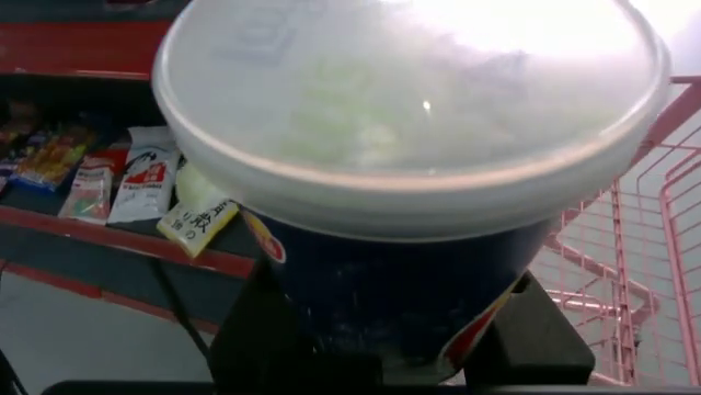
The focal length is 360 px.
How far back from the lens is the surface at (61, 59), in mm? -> ~304 millimetres
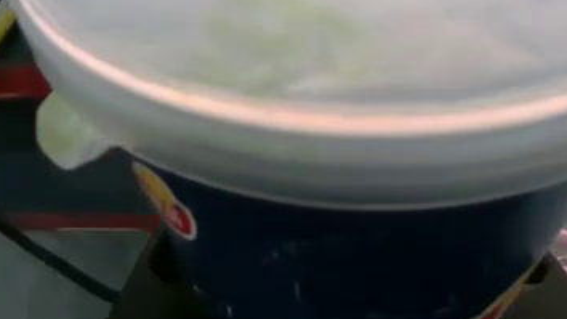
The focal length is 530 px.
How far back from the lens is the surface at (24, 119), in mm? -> ~1025 millimetres
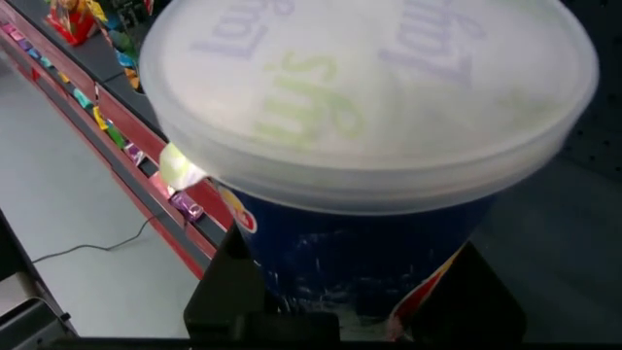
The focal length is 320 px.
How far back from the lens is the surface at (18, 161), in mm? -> ~1643 millimetres
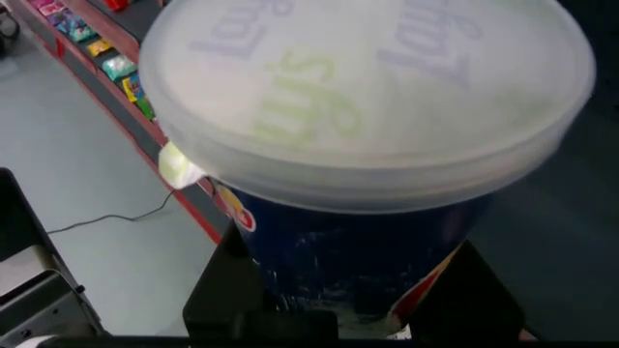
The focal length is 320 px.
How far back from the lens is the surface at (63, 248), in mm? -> ~1346 millimetres
